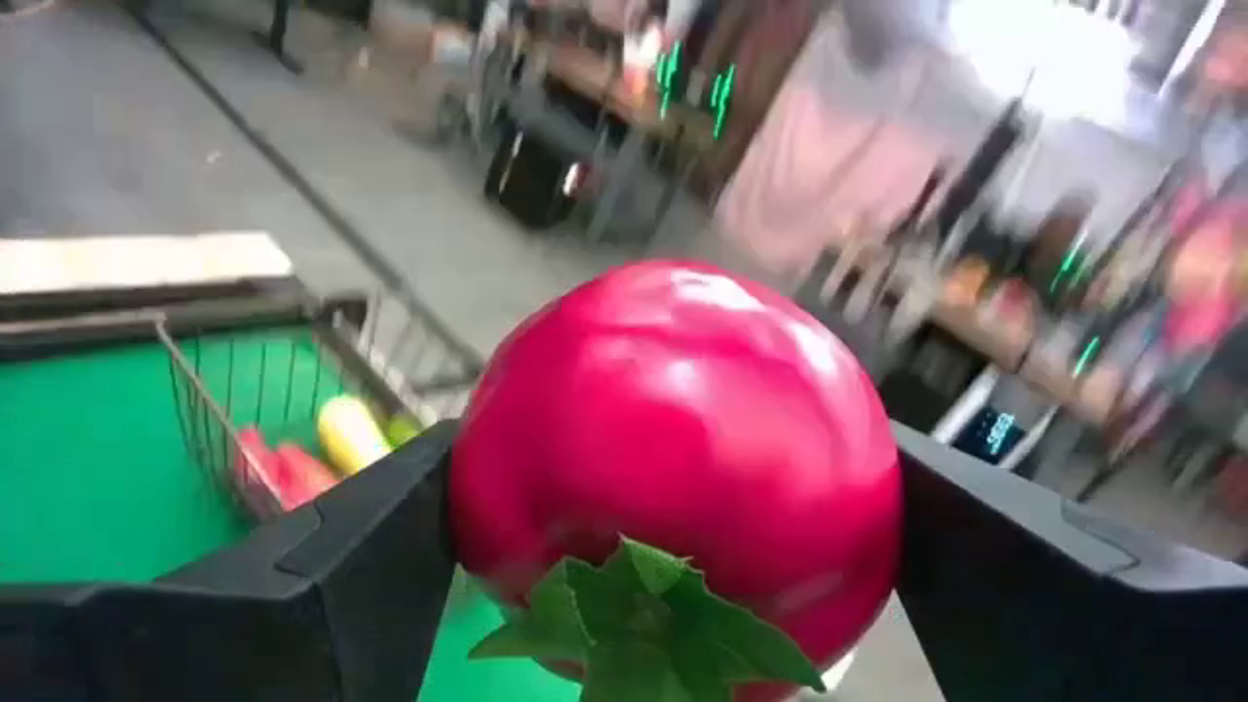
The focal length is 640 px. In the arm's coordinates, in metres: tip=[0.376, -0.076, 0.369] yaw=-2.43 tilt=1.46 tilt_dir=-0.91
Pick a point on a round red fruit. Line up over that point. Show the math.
Round red fruit: pixel (671, 459)
Going straight down, the gripper lands at: (685, 458)
Offset right in the picture ≈ -0.012 m
Offset up in the picture ≈ -0.024 m
Picture right, in the arm's axes = (cos(yaw), sin(yaw)) = (cos(-2.43), sin(-2.43)) = (-0.757, -0.653)
Picture up, in the arm's axes = (-sin(yaw), cos(yaw)) = (0.653, -0.757)
Move = offset right * picture right + offset up * picture up = -0.012 * (-0.757, -0.653) + (-0.024) * (0.653, -0.757) = (-0.007, 0.026) m
Target = tip + move = (0.376, -0.076) + (-0.007, 0.026) = (0.369, -0.050) m
Length of the move = sqrt((-0.007)^2 + 0.026^2) = 0.027 m
Lined up before the move (within 0.02 m)? 0.027 >= 0.02, so no
